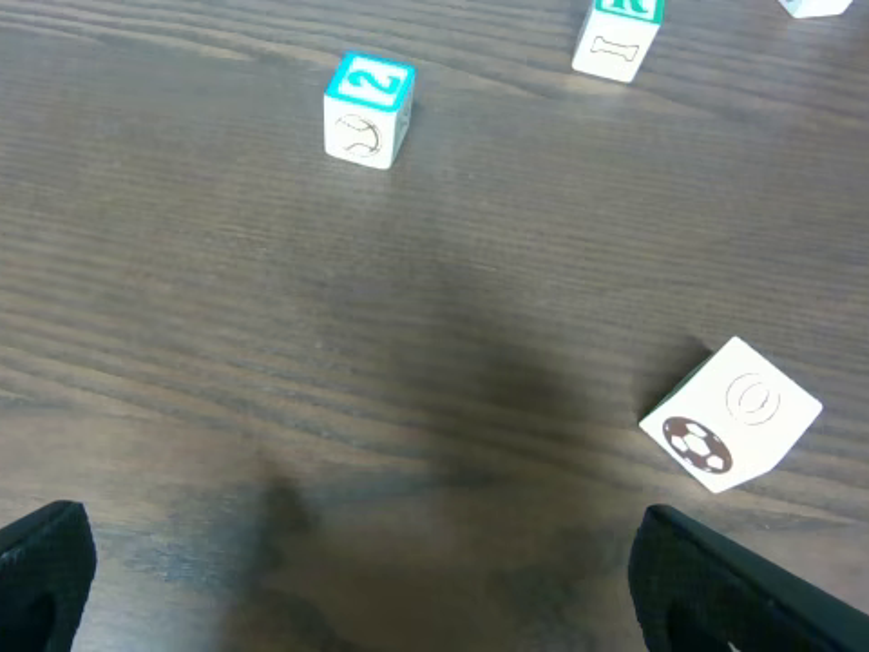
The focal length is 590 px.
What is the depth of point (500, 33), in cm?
29.4
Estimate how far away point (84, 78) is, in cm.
27.0
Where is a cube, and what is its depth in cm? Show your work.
Location: (372, 87)
Endpoints: (354, 161), (378, 59)
Apparent size = √((378 - 354)² + (161 - 59)²) = 105 px
Physical size ≈ 4.0 cm
Depth = focal length × physical size / apparent size = 590 × 4.0 / 105 = 22.5 cm
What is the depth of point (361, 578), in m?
0.170
